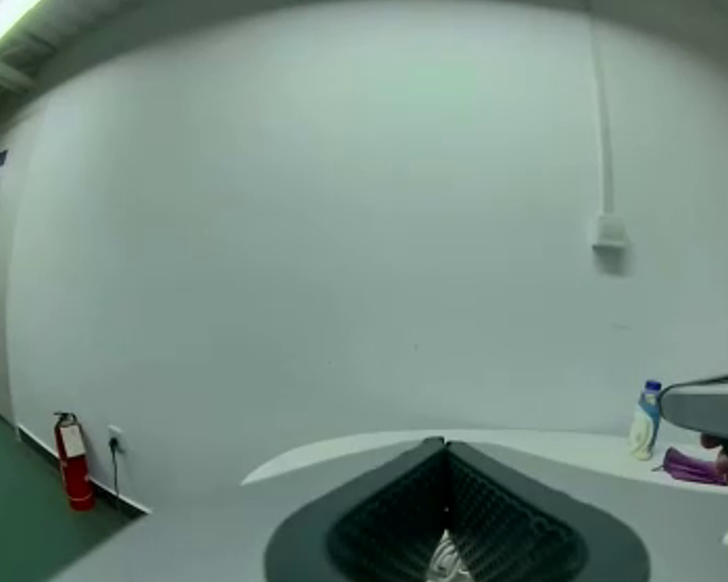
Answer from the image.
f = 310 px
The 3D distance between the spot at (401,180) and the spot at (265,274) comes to fifty-one centimetres.
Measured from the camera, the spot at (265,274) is one hundred one centimetres away.
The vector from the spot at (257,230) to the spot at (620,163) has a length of one hundred nineteen centimetres.
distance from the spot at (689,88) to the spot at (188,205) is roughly one hundred ninety-two centimetres
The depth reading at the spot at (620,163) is seventy-three centimetres.
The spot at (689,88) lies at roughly sixty-four centimetres from the camera.
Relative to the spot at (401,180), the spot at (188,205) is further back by twenty-one centimetres.
